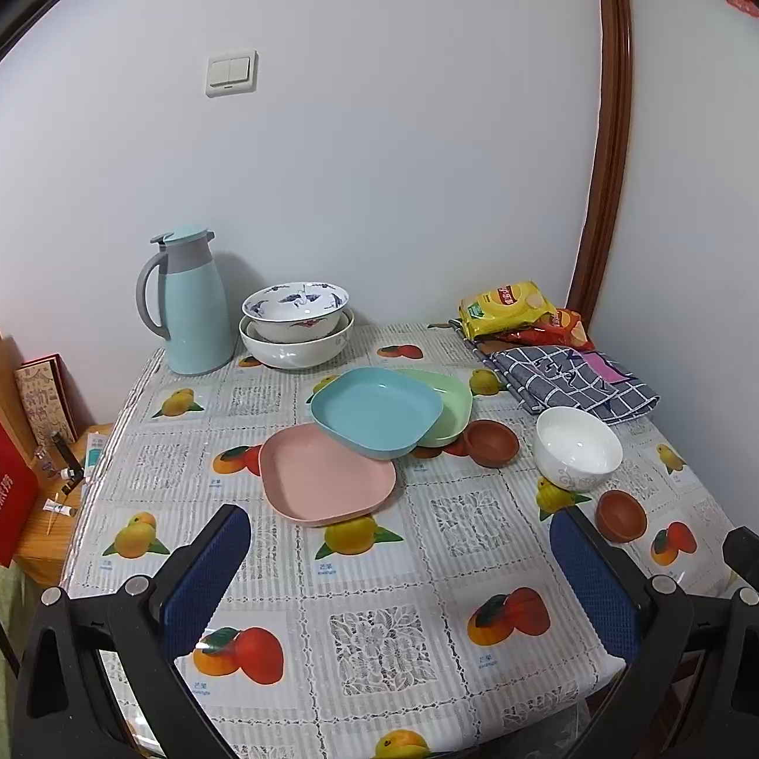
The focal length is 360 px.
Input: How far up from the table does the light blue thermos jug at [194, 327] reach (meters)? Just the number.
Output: 0.228
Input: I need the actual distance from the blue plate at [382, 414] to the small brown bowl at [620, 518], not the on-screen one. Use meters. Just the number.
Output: 0.326
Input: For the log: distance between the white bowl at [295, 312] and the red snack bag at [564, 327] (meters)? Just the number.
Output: 0.525
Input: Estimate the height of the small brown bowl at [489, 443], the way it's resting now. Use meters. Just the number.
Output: 0.029
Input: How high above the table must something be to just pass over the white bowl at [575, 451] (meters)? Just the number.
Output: 0.059
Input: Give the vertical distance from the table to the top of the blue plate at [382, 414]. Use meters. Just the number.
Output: 0.052
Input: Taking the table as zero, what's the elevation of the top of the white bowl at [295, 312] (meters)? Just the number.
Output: 0.100
